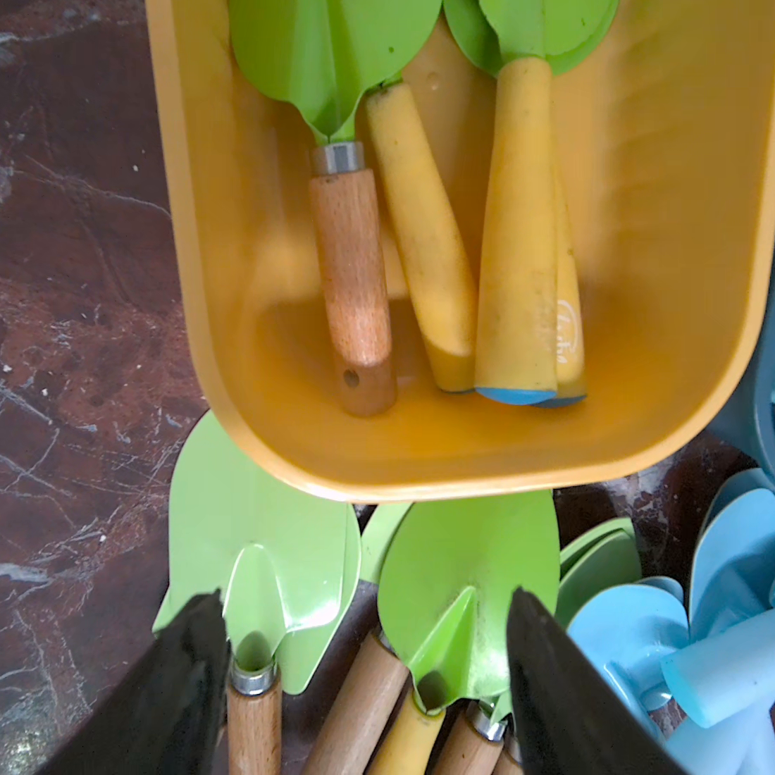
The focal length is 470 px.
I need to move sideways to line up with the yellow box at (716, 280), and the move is 0.111m to the right.
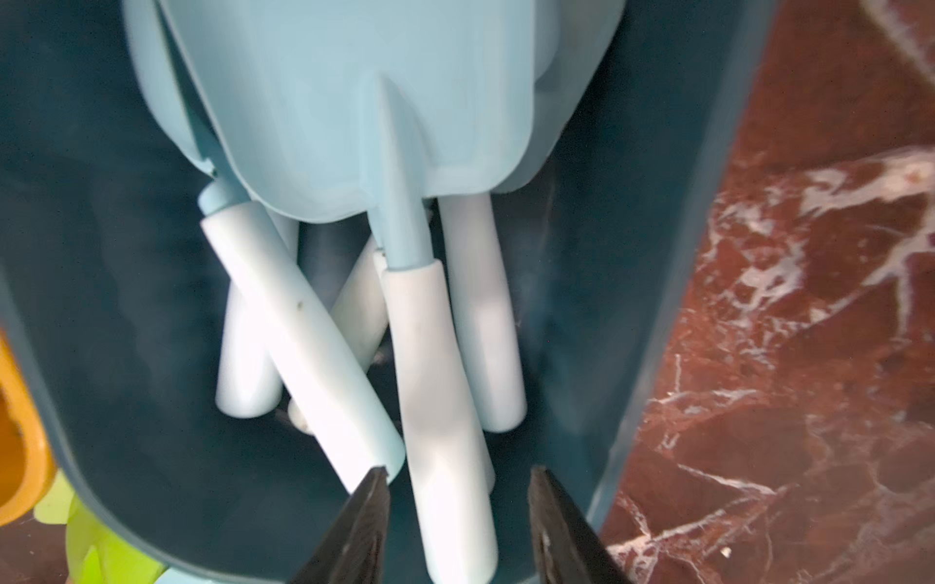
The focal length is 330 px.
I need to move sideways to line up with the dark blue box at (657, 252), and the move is 0.046m to the right.
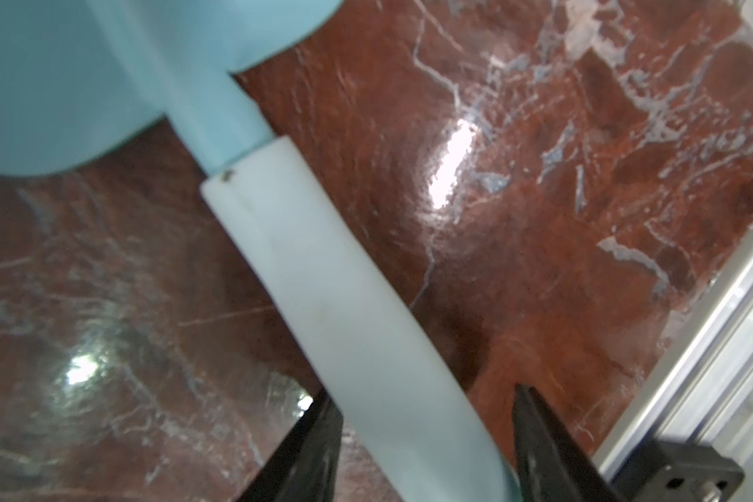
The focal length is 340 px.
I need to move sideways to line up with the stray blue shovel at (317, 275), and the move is 0.021m to the left.
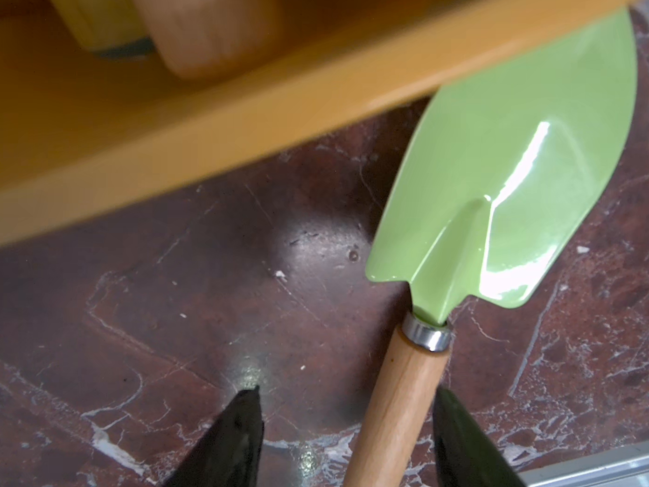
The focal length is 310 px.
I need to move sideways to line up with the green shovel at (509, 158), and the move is 0.053m to the right.
